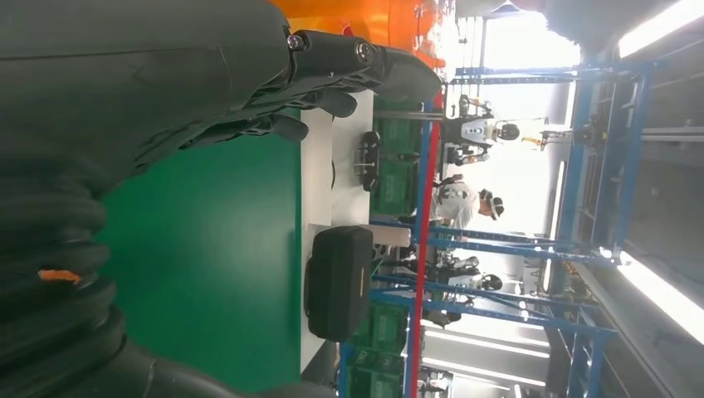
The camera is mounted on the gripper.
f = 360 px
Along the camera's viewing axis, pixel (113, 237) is 34.9 centimetres out.
